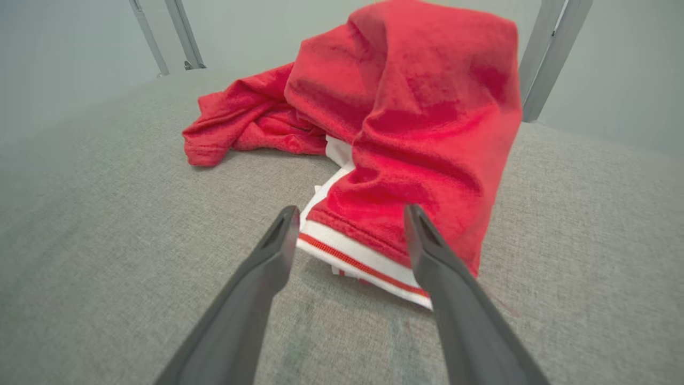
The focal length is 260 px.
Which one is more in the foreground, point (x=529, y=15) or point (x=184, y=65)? point (x=529, y=15)
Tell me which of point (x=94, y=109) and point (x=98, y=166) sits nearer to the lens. point (x=98, y=166)
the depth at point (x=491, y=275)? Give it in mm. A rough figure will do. 151
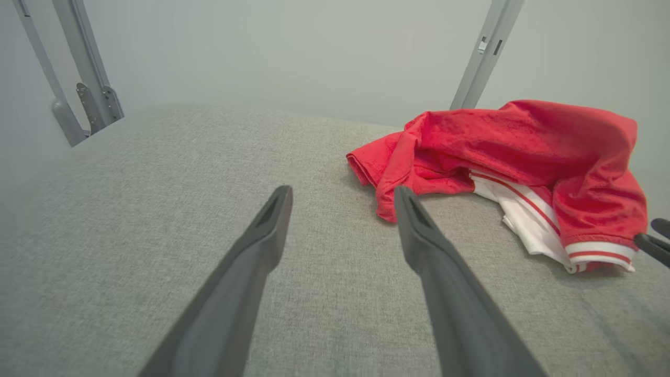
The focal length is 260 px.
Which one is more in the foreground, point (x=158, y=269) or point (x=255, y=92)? point (x=158, y=269)
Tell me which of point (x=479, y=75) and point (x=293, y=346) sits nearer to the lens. point (x=293, y=346)
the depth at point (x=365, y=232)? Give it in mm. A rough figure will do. 226
